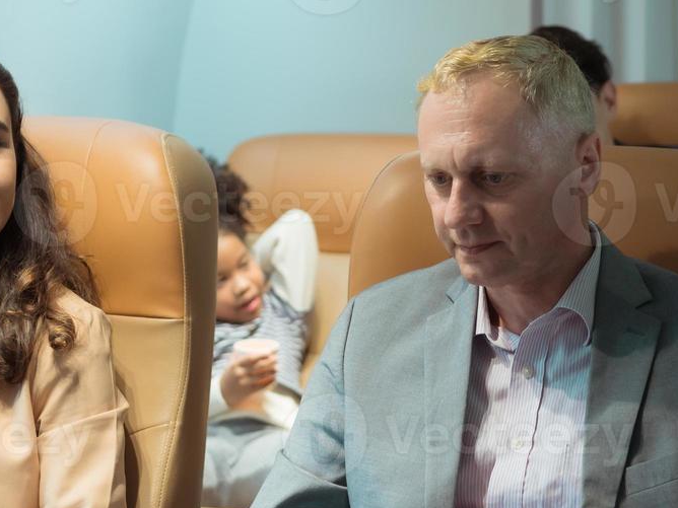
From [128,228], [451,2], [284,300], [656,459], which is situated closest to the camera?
[656,459]

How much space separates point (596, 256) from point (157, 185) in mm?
671

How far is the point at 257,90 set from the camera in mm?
4621

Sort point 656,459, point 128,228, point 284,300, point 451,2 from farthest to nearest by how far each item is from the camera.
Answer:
point 451,2 → point 284,300 → point 128,228 → point 656,459

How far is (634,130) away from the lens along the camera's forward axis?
3060 millimetres

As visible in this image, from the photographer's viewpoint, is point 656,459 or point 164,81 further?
point 164,81

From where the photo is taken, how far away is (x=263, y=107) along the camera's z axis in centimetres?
463

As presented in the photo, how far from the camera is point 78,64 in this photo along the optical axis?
12.6 ft

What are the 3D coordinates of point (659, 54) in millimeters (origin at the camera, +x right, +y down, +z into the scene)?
(956, -598, 3836)

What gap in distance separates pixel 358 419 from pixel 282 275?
1677 mm

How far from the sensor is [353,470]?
1.68 metres

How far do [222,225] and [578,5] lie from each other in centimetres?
142

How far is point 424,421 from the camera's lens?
166 centimetres

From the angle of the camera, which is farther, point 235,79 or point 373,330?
point 235,79

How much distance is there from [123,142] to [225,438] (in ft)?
4.12

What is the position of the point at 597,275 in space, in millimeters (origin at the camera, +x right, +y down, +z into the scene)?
(335, 28, 1674)

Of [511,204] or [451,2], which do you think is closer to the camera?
[511,204]

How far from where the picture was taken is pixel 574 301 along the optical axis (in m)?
1.65

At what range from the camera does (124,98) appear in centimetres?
418

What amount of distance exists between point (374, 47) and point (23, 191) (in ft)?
8.52

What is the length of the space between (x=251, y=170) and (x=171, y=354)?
5.83 feet

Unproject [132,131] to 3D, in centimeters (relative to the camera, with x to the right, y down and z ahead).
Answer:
(-32, -19, 205)

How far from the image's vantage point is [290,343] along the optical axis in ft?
11.0
